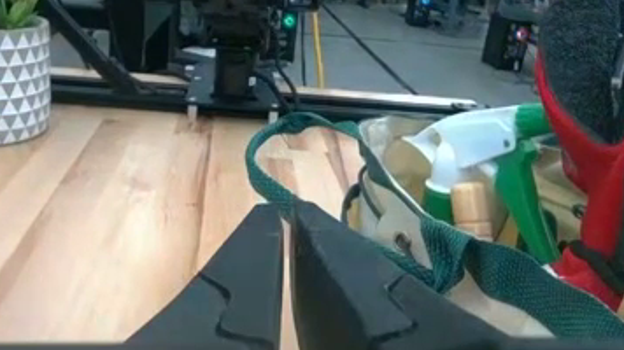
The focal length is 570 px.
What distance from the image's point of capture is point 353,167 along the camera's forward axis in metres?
0.655

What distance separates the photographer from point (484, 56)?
17.652ft

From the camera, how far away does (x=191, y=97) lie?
28.69 inches

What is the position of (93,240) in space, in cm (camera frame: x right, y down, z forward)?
(-17.3, 5.2, 43.5)

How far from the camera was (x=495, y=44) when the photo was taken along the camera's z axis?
524.9 centimetres

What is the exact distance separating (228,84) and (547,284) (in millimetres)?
591

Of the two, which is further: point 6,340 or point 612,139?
point 6,340

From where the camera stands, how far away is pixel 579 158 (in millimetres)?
238

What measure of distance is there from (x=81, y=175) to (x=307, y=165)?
242 millimetres

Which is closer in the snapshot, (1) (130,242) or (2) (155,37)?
(1) (130,242)

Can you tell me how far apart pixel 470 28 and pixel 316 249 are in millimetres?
6776

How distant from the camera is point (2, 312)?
0.345 metres

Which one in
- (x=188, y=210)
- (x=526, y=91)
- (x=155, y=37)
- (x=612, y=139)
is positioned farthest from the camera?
(x=526, y=91)

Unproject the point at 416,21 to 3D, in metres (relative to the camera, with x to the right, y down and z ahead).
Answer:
(1.126, -1.701, 6.350)

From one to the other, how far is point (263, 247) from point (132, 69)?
1.224 meters

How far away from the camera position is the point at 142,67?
1.219 metres

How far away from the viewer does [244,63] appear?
73.1 centimetres

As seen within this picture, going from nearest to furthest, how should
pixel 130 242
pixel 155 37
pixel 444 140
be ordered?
1. pixel 444 140
2. pixel 130 242
3. pixel 155 37

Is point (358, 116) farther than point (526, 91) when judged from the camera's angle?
No

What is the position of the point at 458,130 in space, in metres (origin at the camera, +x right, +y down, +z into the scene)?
(0.074, -0.024, 0.307)

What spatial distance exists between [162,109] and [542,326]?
24.21 inches

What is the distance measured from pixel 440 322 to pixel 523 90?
4.787 m

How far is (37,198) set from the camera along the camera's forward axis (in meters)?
0.481
